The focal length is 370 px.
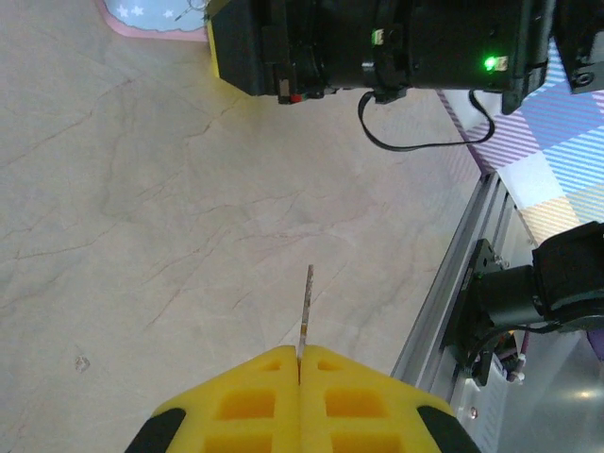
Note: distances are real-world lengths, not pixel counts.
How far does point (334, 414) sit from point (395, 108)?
0.449 m

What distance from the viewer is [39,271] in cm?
16.4

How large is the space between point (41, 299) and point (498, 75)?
0.230 meters

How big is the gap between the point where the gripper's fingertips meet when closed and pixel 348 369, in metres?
0.019

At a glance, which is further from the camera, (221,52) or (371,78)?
(221,52)

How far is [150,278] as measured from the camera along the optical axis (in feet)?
0.641

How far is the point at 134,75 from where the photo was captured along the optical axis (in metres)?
0.227

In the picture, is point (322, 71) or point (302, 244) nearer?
point (322, 71)

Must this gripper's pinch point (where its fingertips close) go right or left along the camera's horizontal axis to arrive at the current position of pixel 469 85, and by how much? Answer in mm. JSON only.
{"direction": "right", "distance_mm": 85}

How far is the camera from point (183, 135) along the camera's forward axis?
23.8 cm

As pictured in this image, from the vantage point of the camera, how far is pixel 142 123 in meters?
0.221

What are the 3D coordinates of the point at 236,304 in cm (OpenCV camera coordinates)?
(-3.7, 4.7, 22.5)

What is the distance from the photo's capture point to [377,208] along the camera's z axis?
36.4 cm

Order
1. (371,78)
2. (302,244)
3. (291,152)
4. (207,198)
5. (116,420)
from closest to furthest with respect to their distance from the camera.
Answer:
(116,420), (371,78), (207,198), (302,244), (291,152)

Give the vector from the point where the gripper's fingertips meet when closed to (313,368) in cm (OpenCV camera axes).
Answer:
(0.3, -0.5, -1.5)

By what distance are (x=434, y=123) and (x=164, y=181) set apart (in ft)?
1.449

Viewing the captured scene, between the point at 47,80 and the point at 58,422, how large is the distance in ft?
0.544

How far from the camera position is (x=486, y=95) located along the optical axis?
61.0 cm

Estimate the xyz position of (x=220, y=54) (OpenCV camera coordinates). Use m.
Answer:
(-0.050, -0.113, 0.240)

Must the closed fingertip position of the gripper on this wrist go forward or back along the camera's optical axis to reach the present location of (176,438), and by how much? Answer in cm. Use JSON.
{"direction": "back", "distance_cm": 3.7}

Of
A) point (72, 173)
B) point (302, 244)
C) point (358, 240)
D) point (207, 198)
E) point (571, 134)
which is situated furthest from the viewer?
point (571, 134)

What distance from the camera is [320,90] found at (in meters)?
0.226

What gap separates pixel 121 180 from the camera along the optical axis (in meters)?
0.202

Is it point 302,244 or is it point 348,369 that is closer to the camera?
point 348,369

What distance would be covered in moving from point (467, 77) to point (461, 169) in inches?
15.99

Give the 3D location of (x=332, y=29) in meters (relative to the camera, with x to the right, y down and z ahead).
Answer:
(0.020, -0.109, 0.203)

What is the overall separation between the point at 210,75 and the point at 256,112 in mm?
43
